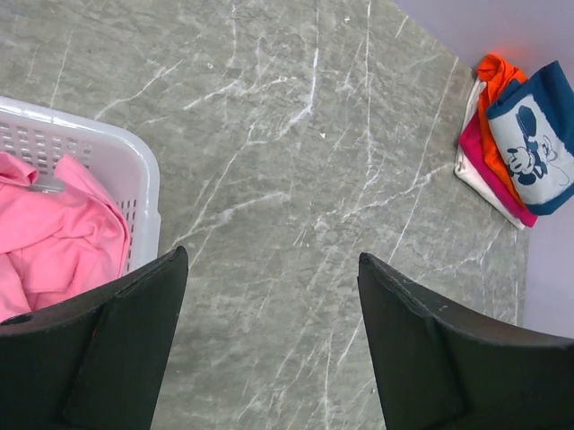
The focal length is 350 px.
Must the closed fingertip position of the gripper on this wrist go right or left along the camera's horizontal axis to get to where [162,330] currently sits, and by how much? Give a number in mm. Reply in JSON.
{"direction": "left", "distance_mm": 37}

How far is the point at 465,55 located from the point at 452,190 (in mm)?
276

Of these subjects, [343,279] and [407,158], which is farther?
[407,158]

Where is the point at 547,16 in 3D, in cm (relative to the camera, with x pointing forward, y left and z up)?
(57.6, -43.3, 33.3)

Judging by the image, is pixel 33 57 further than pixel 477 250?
No

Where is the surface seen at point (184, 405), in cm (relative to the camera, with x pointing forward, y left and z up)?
(37.8, 11.0, -20.4)

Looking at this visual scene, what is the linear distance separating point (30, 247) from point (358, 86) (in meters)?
0.470

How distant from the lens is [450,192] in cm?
64.6

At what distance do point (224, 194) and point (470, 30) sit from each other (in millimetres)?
553

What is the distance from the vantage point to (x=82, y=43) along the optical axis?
0.349m

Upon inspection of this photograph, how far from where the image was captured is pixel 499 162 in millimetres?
619

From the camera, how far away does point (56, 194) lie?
0.315 m

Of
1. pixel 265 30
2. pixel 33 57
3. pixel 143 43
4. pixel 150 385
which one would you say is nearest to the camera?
pixel 150 385

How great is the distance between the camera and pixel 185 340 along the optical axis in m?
0.382

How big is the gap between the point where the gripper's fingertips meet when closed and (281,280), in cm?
30.6

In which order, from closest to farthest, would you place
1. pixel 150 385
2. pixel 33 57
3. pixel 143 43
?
pixel 150 385, pixel 33 57, pixel 143 43

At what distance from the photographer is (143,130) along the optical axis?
0.375 meters

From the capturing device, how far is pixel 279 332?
1.452ft

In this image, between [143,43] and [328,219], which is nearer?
[143,43]

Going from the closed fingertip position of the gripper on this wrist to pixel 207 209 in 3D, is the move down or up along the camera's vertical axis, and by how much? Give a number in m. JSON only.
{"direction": "up", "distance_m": 0.027}

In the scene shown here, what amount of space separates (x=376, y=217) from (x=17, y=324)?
20.10 inches

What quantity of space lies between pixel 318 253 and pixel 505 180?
0.408 m

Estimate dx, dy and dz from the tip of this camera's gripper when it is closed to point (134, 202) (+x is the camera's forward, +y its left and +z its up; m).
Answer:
(0.131, 0.115, 0.029)

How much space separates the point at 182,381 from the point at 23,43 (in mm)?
370

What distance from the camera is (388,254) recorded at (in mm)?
552

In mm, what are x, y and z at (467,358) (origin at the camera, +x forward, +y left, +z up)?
(61, -32, -25)

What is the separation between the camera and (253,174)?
1.438ft
